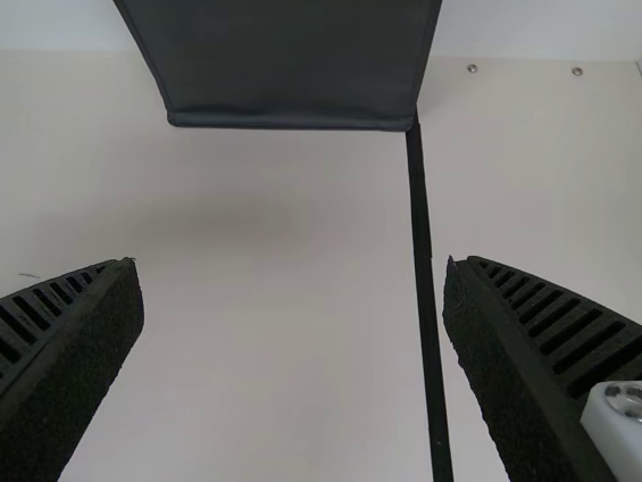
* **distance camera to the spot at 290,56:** 0.456m
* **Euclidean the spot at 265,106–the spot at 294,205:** 0.126m
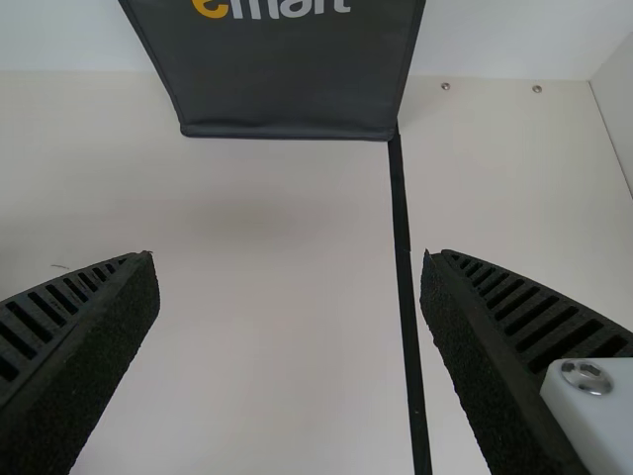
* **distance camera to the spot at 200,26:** 0.395m
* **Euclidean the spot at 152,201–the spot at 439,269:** 0.467m
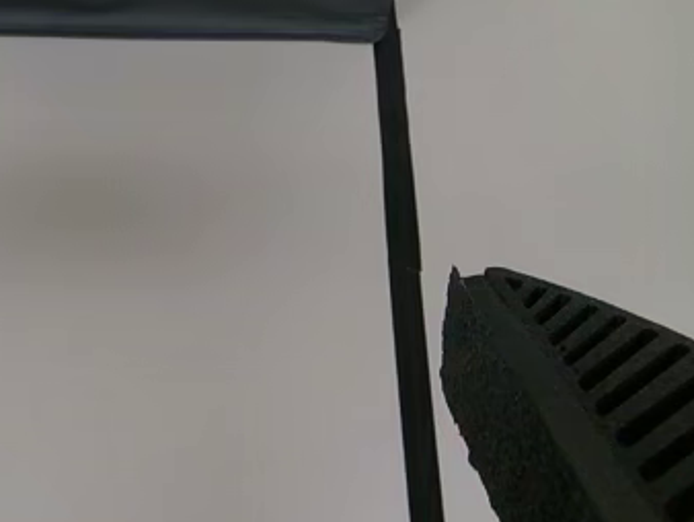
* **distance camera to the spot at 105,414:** 0.423m
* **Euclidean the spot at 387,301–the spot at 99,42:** 0.255m
